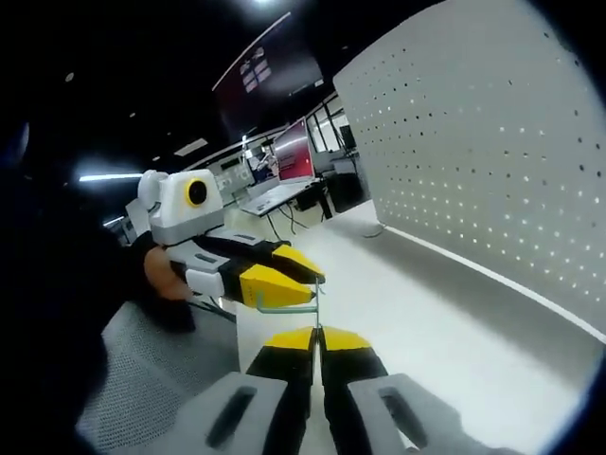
Q1. Find the distance between the surface at (454, 324) and the camera.
[A] 1387mm
[B] 180mm
[C] 702mm
[D] 356mm
A1. B

Q2. Find the distance between the surface at (452, 190) and the camera.
[A] 66mm
[B] 124mm
[C] 35mm
[D] 232mm
A2. D

Q3. Find the distance between the surface at (291, 253) and the camera.
[A] 165mm
[B] 353mm
A3. A

Q4. Find the distance between the surface at (387, 91) and the camera.
[A] 76mm
[B] 43mm
[C] 137mm
[D] 245mm
A4. D

Q5. Find the distance between the surface at (240, 101) and the camera.
[A] 1317mm
[B] 701mm
[C] 373mm
[D] 198mm
A5. B

Q6. Find the distance between the surface at (329, 137) and the camera.
[A] 2197mm
[B] 7848mm
[C] 3359mm
[D] 5134mm
A6. D

